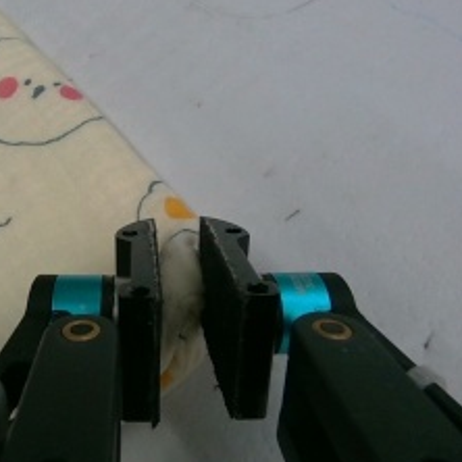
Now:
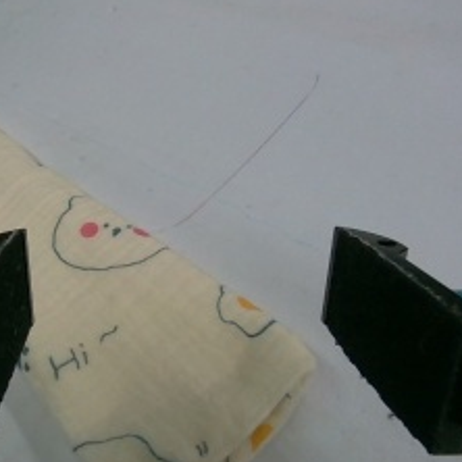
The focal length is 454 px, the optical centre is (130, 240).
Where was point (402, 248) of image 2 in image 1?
on the gripper
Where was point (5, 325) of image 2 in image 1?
on the gripper
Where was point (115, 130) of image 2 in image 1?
out of view
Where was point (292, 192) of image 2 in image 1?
out of view
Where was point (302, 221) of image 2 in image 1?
out of view
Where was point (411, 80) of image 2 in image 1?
out of view
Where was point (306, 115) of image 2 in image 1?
out of view
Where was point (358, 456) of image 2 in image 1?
out of view
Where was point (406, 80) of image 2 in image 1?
out of view
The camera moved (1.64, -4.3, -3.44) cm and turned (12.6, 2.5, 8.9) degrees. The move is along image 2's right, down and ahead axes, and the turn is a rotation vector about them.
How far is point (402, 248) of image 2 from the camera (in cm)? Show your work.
Match in image 1: it moves with the camera, so can't triangulate
Estimated depth: about 8.8 cm
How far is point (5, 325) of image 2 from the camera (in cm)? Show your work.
Match in image 1: it moves with the camera, so can't triangulate
Estimated depth: about 8.5 cm
